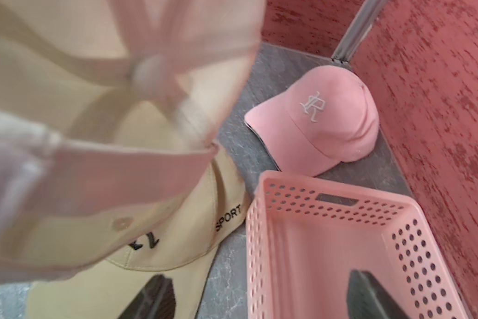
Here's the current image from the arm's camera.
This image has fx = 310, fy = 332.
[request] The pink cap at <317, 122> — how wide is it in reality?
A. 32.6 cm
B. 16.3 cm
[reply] B.
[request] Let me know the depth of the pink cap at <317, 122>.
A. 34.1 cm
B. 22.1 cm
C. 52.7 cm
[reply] C.
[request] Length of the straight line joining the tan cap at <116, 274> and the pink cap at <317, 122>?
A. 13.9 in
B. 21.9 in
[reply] A.
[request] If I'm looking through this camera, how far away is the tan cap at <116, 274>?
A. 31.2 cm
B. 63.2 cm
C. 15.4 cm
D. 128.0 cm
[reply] A.
